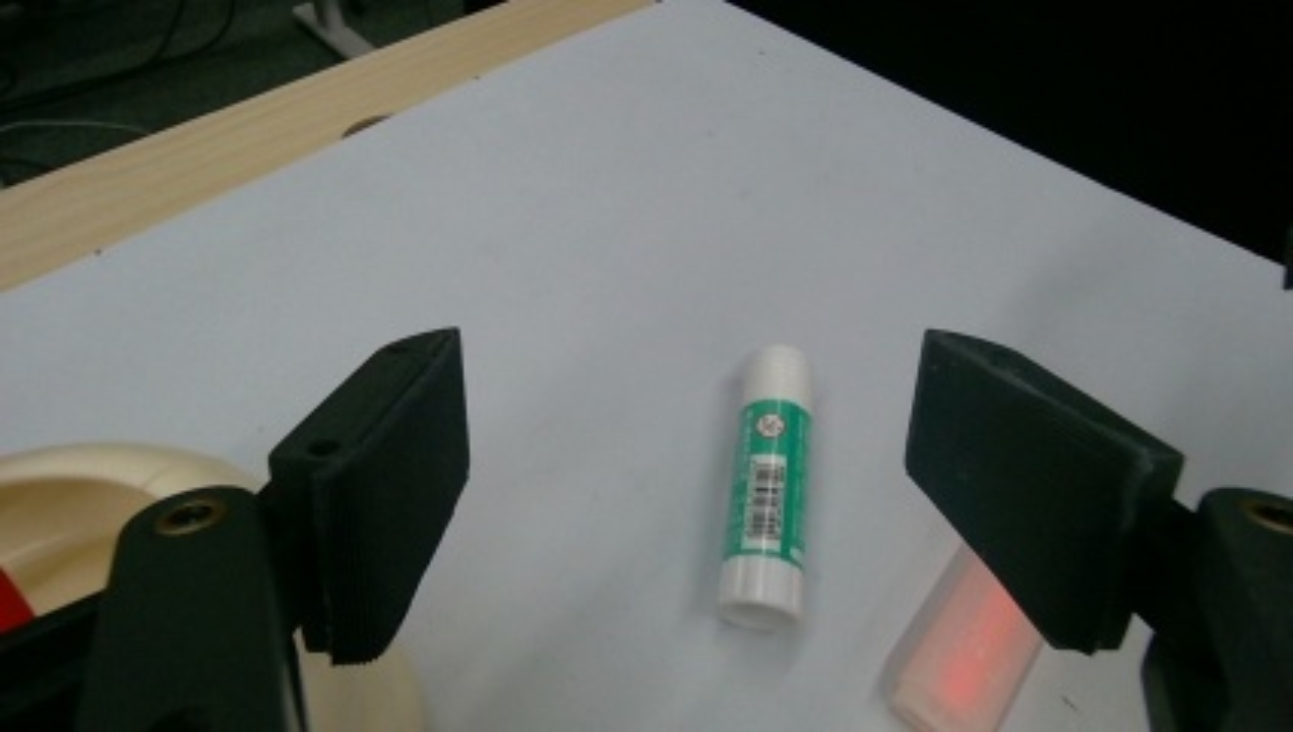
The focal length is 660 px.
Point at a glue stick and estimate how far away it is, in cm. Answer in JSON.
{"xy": [760, 587], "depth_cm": 18.8}
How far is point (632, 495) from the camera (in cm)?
22.7
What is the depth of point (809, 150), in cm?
35.8
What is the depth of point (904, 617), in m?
0.211
